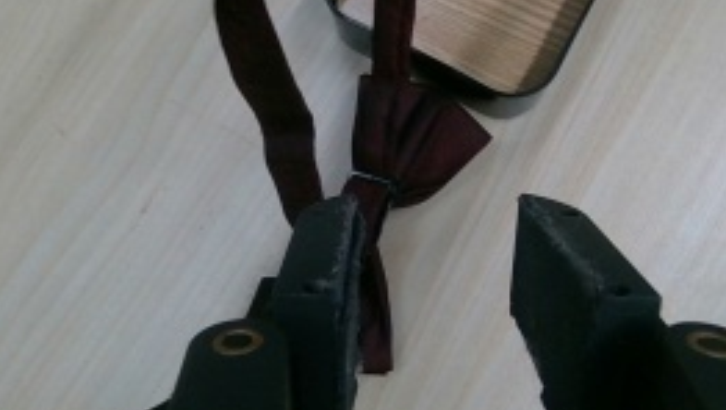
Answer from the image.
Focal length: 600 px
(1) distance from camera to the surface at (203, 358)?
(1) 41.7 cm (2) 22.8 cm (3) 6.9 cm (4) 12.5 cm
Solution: (3)
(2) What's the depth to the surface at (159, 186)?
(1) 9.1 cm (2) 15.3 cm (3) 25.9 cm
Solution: (3)
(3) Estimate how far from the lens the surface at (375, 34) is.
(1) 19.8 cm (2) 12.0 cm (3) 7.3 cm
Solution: (1)
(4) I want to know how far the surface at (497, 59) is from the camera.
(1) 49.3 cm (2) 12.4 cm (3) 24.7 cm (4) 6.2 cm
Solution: (3)
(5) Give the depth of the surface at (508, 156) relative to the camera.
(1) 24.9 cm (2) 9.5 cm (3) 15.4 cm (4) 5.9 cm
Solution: (1)
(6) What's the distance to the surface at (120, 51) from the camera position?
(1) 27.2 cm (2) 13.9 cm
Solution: (1)
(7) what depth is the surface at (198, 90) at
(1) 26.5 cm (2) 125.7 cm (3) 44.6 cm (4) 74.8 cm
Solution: (1)
